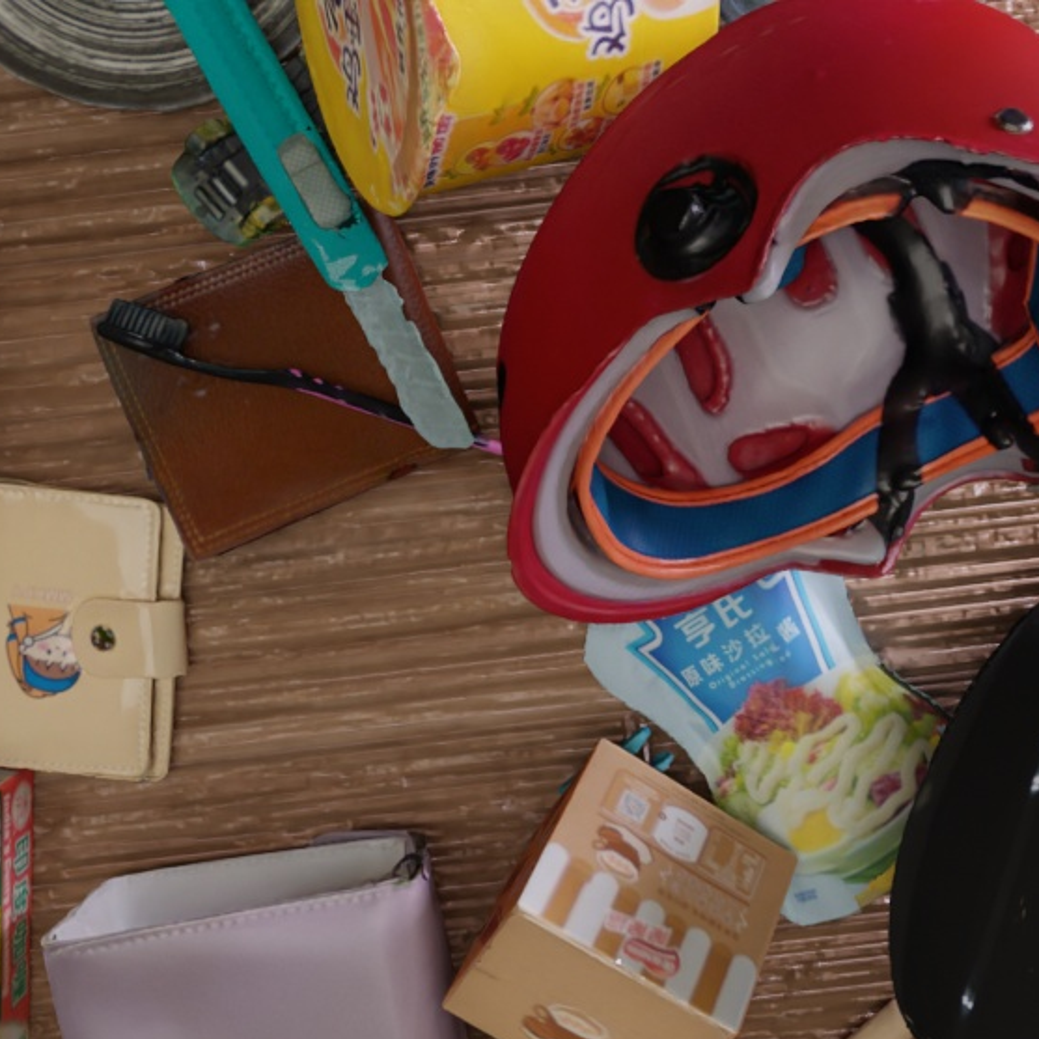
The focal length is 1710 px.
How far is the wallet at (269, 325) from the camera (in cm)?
64.9
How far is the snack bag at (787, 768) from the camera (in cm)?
67.8
